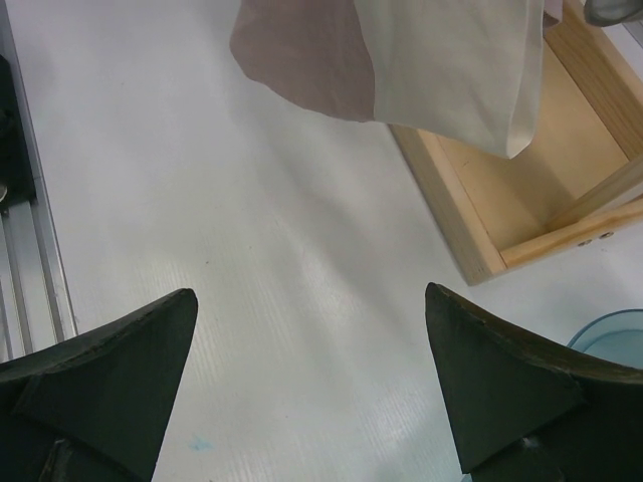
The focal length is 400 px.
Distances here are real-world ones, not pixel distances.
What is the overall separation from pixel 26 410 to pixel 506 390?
3.52 inches

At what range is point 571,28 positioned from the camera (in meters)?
0.436

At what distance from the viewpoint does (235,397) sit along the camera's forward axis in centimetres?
35.2

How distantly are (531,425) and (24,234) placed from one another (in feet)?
1.563

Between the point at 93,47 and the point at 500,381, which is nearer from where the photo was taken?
the point at 500,381

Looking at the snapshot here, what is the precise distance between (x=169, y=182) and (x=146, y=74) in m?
0.147

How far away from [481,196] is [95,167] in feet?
1.342

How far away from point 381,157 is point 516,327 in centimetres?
34.9

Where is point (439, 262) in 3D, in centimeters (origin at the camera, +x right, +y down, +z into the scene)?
(11.4, 1.8, 39.0)

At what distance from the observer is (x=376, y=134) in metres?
0.435

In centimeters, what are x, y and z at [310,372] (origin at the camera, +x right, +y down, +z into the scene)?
(-1.1, 11.6, 35.8)

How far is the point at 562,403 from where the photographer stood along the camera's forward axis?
6.4 centimetres

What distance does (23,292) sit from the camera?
38.1 cm

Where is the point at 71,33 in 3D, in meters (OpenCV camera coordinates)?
(-0.308, -0.257, 0.480)

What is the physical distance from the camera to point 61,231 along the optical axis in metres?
0.400

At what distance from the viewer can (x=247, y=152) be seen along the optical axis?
0.428 meters

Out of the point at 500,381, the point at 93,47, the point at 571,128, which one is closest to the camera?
the point at 500,381

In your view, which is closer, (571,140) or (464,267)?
(464,267)

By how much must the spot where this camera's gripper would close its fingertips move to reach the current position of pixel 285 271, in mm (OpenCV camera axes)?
(-32, 8, 238)

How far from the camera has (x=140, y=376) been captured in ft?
0.338

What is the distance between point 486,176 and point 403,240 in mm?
115

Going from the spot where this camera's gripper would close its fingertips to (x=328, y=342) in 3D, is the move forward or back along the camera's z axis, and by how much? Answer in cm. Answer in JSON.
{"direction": "forward", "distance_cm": 21.7}

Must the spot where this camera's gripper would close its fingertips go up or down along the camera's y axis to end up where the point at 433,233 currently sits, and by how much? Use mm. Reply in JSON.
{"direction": "up", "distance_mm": 30}

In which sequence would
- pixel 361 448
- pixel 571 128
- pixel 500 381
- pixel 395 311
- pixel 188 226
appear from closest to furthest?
pixel 500 381
pixel 361 448
pixel 395 311
pixel 188 226
pixel 571 128

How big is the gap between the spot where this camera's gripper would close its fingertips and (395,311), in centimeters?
24.2

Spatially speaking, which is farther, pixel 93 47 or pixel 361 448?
pixel 93 47

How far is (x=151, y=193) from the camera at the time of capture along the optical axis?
41.3 centimetres
